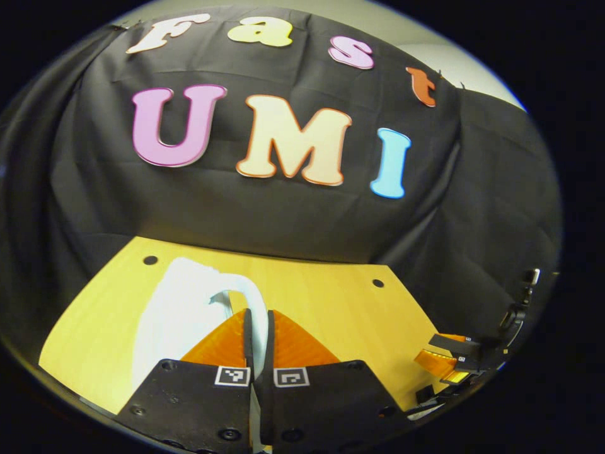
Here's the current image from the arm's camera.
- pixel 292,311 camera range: 20 inches
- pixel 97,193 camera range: 17 inches
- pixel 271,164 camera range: 22 inches
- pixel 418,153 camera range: 25 inches
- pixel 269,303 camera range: 20 inches
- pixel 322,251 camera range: 29 inches
